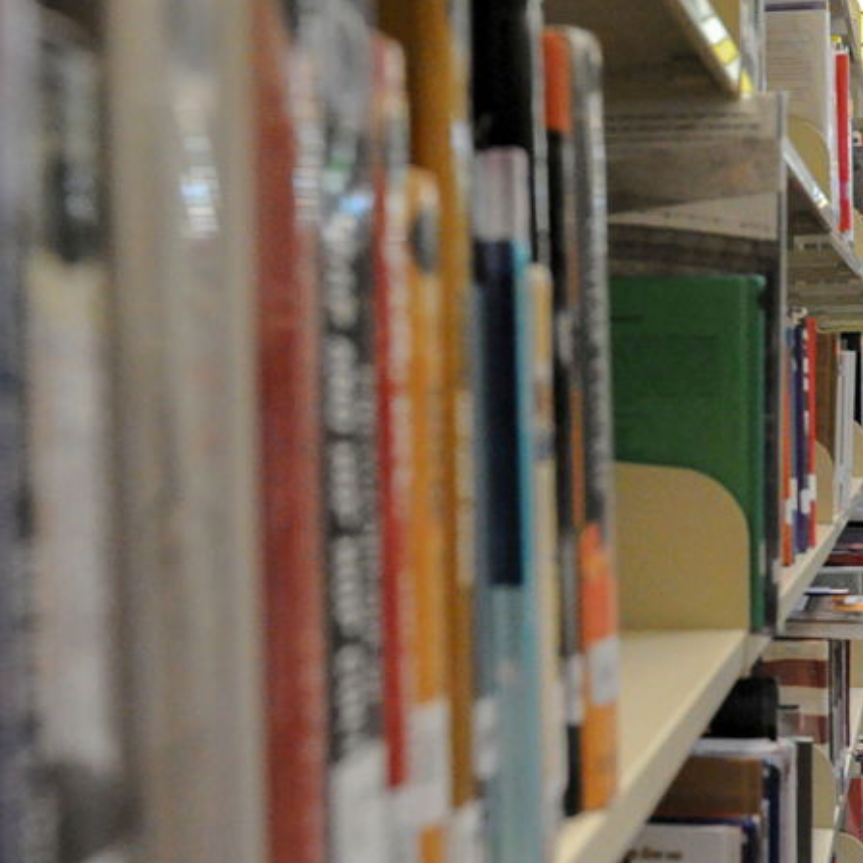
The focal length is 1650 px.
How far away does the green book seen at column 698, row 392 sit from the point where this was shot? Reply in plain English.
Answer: In camera coordinates, the green book seen at column 698, row 392 has a depth of 1.22 metres.
